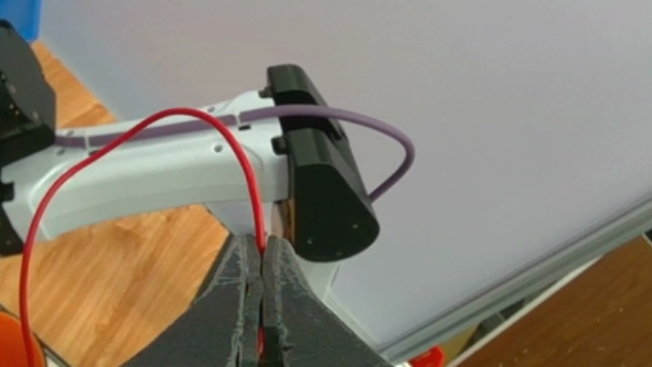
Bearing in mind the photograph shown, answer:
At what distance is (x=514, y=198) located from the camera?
92.6cm

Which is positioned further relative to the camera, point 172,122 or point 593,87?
point 593,87

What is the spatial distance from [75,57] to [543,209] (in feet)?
2.305

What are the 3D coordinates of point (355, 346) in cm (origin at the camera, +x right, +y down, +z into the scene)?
(0.4, 2.1, 8.7)

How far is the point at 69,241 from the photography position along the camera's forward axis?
2.324 feet

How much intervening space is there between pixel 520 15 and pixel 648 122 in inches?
8.32

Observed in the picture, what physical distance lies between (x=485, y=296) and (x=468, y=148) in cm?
23.3

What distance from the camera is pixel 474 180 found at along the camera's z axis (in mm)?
924

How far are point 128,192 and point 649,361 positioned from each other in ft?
8.385

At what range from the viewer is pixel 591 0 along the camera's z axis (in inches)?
31.46

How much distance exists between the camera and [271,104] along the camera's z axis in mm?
437

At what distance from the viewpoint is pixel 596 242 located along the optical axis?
93.4 cm

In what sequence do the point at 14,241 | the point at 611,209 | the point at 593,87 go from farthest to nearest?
the point at 611,209, the point at 593,87, the point at 14,241

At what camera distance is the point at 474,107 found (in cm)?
87.8

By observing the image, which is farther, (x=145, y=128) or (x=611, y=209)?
(x=611, y=209)

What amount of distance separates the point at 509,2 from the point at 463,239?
13.33 inches

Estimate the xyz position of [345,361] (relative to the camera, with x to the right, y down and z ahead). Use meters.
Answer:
(0.002, 0.022, 0.081)

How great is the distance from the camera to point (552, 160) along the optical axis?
0.894 metres

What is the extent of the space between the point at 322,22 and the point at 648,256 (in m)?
1.920

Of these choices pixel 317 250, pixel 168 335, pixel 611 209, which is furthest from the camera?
pixel 611 209

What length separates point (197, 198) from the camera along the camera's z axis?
43.3 centimetres

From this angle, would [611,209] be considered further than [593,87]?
Yes

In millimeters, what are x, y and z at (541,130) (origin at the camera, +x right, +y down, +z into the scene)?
(277, -70, 877)
